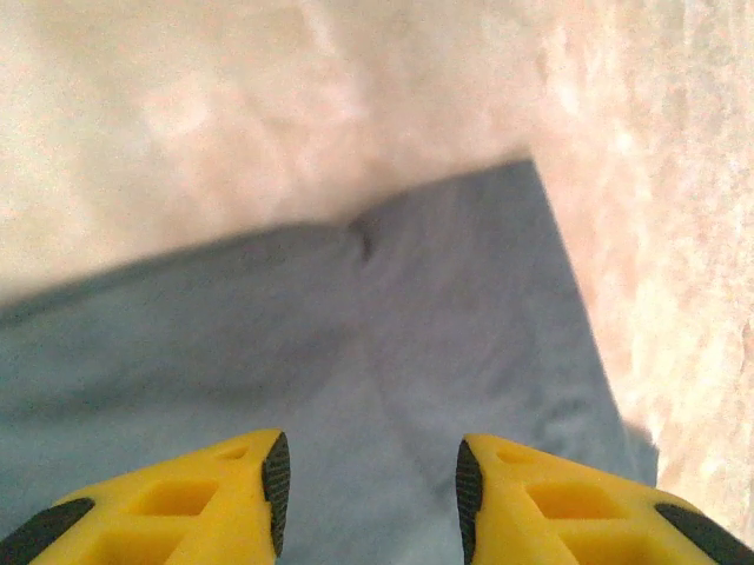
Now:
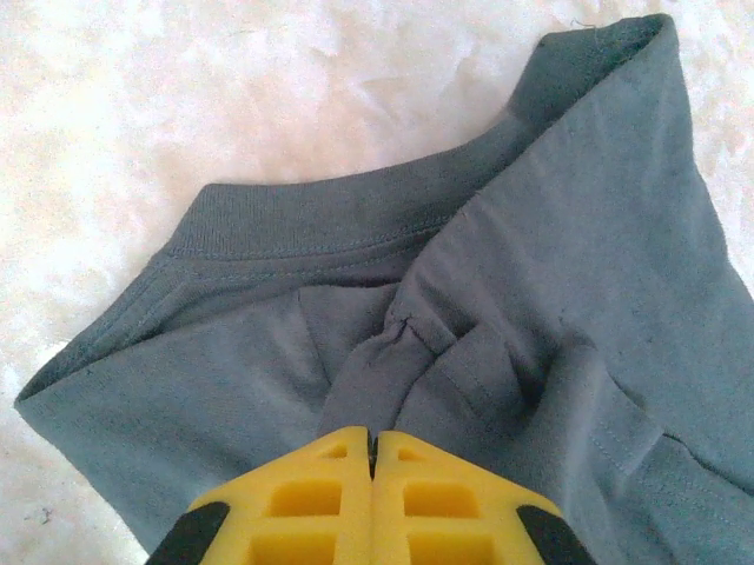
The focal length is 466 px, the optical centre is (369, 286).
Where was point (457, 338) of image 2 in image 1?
out of view
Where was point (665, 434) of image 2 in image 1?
out of view
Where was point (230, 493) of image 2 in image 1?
on the gripper
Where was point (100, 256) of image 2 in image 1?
out of view
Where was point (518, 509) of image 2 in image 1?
on the gripper
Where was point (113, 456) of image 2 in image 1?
out of view
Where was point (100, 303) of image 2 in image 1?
out of view
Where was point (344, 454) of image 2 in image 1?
on the gripper
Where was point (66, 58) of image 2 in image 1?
out of view
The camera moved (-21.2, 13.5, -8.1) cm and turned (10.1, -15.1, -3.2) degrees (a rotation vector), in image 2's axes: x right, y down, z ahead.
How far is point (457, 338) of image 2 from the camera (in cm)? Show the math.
In image 1: out of view, so can't triangulate
Depth by eye ≈ 16.1 cm
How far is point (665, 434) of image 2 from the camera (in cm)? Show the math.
In image 1: out of view, so can't triangulate
Depth by eye ≈ 18.5 cm
